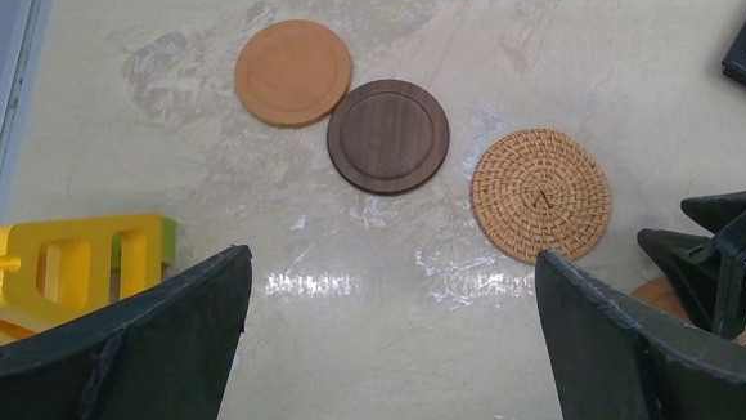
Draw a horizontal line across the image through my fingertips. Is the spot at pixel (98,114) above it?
yes

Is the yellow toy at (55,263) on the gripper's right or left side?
left

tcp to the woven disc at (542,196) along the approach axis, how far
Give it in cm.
14.5 centimeters

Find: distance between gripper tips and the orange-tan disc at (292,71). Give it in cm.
27.3 centimeters

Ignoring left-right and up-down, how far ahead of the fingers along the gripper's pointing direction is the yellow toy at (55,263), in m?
0.055 meters

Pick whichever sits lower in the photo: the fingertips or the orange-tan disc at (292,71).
the fingertips

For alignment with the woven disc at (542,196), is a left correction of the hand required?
no

